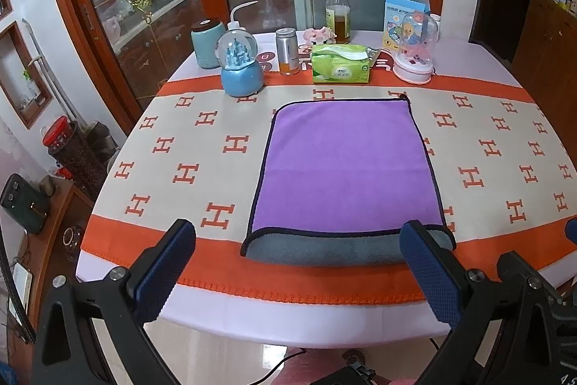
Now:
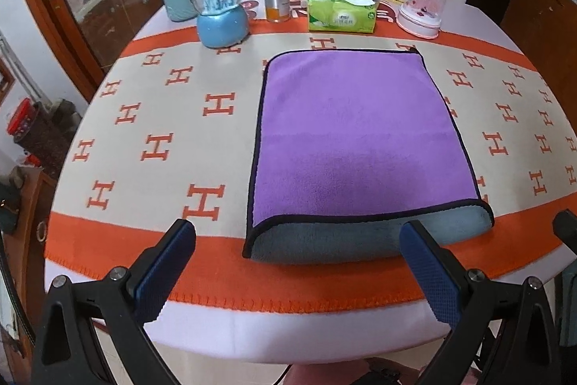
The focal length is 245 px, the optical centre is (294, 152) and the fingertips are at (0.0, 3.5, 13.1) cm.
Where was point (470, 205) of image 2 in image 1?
[432, 229]
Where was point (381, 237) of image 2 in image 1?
[346, 250]
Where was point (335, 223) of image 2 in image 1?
[311, 237]
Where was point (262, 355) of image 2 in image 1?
[247, 333]
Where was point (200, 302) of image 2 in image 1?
[206, 287]
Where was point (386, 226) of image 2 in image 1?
[352, 242]
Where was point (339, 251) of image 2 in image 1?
[312, 257]
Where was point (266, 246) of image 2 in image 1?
[257, 248]
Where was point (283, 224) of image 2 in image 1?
[271, 234]
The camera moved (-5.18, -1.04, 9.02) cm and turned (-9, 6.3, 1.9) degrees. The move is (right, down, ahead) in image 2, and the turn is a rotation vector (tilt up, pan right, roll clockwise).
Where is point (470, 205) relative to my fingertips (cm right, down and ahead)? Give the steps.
Same point in image 1: (432, 229)
Lens distortion: too large to triangulate
Depth ≈ 23.9 cm
Right of the camera ≈ 21.6 cm
Down from the camera ≈ 6.5 cm
Offset = (right, down, depth) - fingertips = (21.6, 6.5, 23.9) - (0.0, 3.5, 13.1) = (21.6, 3.0, 10.8) cm
Between the fingers? no
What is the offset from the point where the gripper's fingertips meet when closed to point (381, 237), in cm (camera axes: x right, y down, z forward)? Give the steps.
Same point in image 1: (346, 250)
Lens distortion: small
With the camera's turn undone = (346, 250) rotated by (9, -6.3, -1.9) degrees = (319, 205)
Parallax in x = 319 - 381 = -62 px
Pixels from centre = 319 - 294 = 25 px
Depth = (focal length · move right - pixels from centre · move ahead) / parallax = (245 · (-5.18) - 25 · 9.02) / (-62) = (-1269.1 - 225.5) / (-62) = -1494.6 / (-62) = 24.1 cm
Right of the camera ≈ 9.4 cm
Down from the camera ≈ 9.1 cm
Offset = (right, down, depth) - fingertips = (9.4, 9.1, 24.1) - (0.0, 3.5, 13.1) = (9.4, 5.6, 11.0) cm
Between the fingers? no
